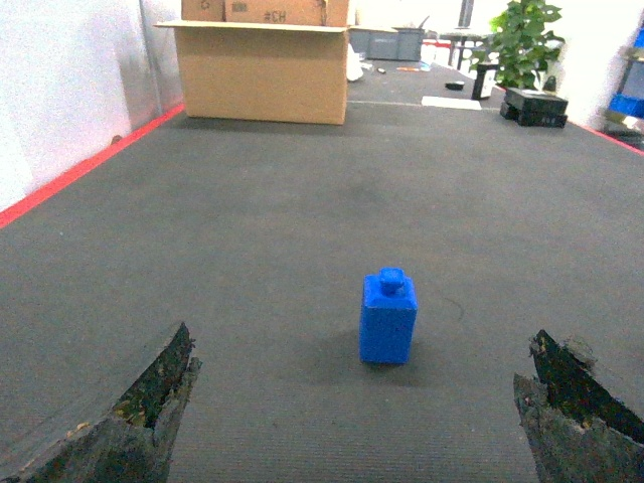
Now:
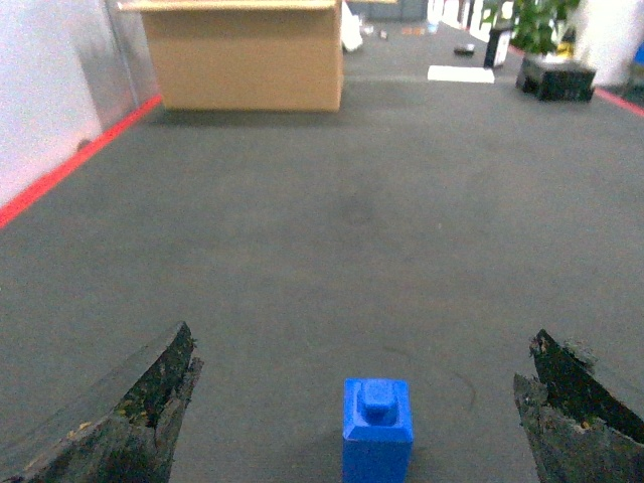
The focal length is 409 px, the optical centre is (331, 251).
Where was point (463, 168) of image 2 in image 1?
[453, 169]
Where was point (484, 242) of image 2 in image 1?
[471, 218]
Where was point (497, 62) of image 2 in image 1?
[483, 95]
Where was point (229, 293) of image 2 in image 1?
[258, 244]
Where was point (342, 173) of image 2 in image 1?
[349, 168]
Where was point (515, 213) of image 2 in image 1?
[497, 201]
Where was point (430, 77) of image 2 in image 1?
[423, 104]
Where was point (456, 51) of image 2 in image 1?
[447, 86]
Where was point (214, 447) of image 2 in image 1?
[256, 337]
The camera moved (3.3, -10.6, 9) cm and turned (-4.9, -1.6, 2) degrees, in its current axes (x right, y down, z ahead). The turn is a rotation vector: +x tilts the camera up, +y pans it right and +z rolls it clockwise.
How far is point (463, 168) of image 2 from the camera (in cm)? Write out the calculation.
Same point in image 1: (453, 169)
Lens distortion: small
Corrected for the turn = (453, 169) rotated by (4.9, 1.6, -2) degrees = (465, 126)
Disparity in y = 126 − 168 = -42 px
Pixels from centre = 126 − 251 = -125 px
Depth = (focal length × move down − pixels from centre × move ahead) / disparity = (409 × (-10.6) − (-125) × 9) / (-42) = (-4335.4 − (-1125)) / (-42) = -3210.4 / (-42) = 76.4 cm
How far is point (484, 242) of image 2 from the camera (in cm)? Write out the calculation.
Same point in image 1: (471, 218)
Lens distortion: small
Corrected for the turn = (471, 218) rotated by (4.9, 1.6, -2) degrees = (484, 177)
Disparity in y = 177 − 242 = -65 px
Pixels from centre = 177 − 251 = -74 px
Depth = (focal length × move down − pixels from centre × move ahead) / disparity = (409 × (-10.6) − (-74) × 9) / (-65) = (-4335.4 − (-666)) / (-65) = -3669.4 / (-65) = 56.5 cm
